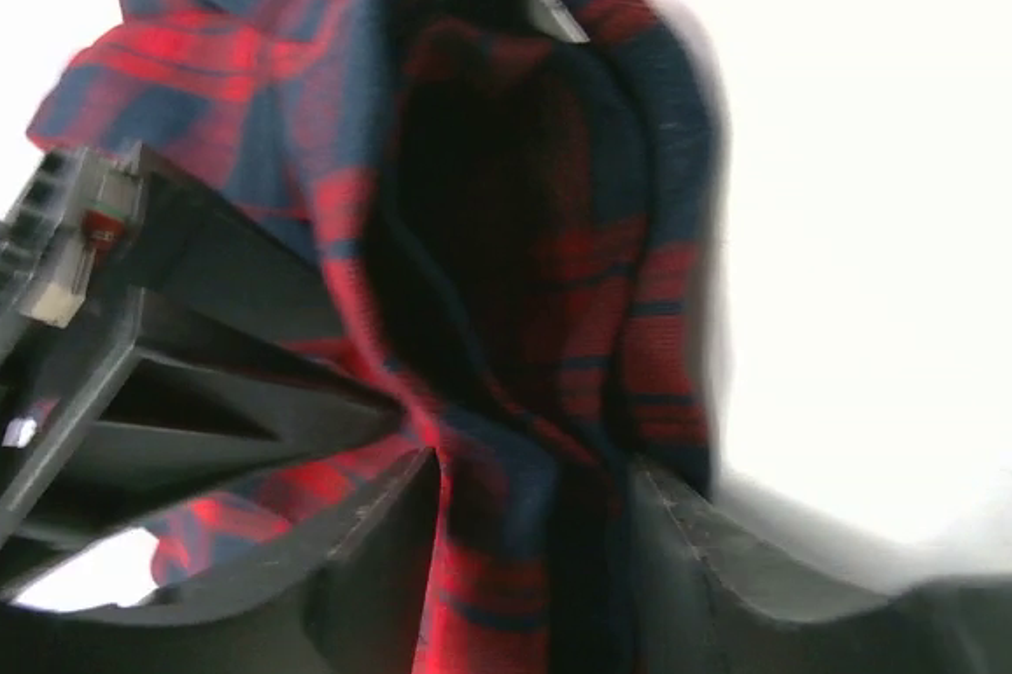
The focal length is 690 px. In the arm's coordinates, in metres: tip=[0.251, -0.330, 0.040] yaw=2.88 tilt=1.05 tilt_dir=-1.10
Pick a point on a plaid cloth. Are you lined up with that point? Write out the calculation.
Plaid cloth: at (491, 186)
Spot straight below the gripper: (529, 462)
Error right in the image ≈ -0.022 m
Error up in the image ≈ 0.060 m
Image right, in the arm's axes = (cos(yaw), sin(yaw)) = (cos(2.88), sin(2.88)) = (-0.966, 0.259)
Image up, in the arm's axes = (-sin(yaw), cos(yaw)) = (-0.259, -0.966)
Move = error right · image right + error up · image up = -0.022 · (-0.966, 0.259) + 0.060 · (-0.259, -0.966) = (0.006, -0.064) m
Target = tip + move = (0.251, -0.330) + (0.006, -0.064) = (0.257, -0.394) m
Length of the move = √(0.006² + (-0.064)²) = 0.064 m
Lined up (within 0.02 m)? 0.064 ≥ 0.02, so no
